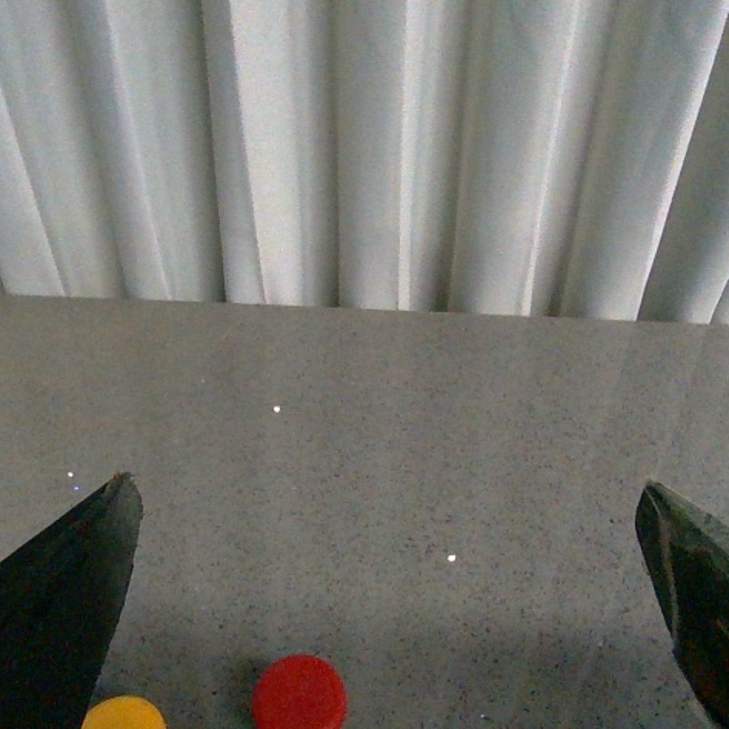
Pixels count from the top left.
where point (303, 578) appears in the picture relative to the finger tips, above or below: below
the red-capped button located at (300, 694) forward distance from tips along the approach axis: 7.1cm
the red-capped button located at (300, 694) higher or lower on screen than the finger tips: lower
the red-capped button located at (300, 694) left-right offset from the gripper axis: 1.9cm to the left
